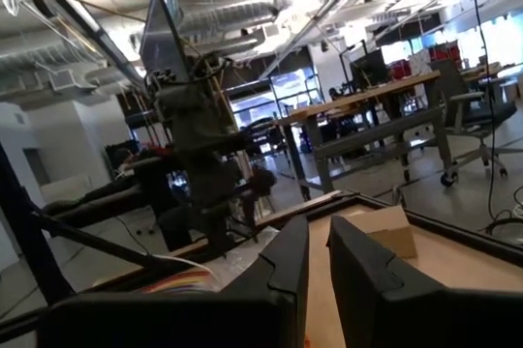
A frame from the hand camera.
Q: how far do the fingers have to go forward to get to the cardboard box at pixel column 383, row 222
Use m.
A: 0.362
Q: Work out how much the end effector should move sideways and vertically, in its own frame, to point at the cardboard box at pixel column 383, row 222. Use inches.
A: right 6.0, down 7.8
